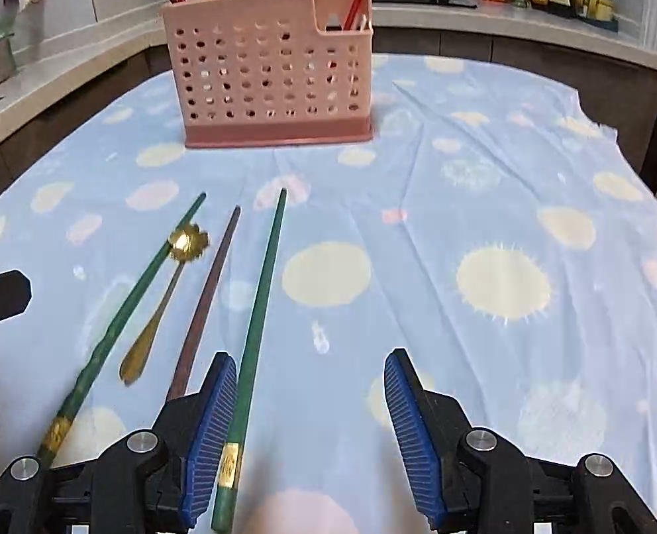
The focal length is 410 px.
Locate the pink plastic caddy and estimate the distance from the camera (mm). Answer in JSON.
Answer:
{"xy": [268, 77], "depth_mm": 330}

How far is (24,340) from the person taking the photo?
20.6cm

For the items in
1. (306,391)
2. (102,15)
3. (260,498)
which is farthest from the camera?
(102,15)

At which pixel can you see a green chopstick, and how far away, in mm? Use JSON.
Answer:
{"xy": [255, 319], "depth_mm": 218}

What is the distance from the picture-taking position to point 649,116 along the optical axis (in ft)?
2.573

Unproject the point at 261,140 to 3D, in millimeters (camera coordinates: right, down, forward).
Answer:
(-62, -119, 371)

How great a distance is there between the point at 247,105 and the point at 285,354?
0.807ft

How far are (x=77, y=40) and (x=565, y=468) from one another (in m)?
1.179

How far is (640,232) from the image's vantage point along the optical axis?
0.265 metres

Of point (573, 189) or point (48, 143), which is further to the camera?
point (48, 143)

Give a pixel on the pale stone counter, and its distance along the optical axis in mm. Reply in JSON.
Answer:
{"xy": [518, 30], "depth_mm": 716}

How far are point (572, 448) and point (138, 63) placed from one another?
101.6 cm

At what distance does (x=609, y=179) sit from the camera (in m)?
0.323

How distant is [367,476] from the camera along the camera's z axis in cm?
15.4

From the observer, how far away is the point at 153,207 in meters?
0.305

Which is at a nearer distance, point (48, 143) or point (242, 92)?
point (242, 92)

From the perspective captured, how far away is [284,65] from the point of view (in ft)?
1.069

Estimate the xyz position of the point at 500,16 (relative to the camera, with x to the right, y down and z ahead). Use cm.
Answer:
(38.6, -54.7, 72.7)

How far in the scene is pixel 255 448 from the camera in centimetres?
16.4

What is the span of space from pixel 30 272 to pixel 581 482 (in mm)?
339
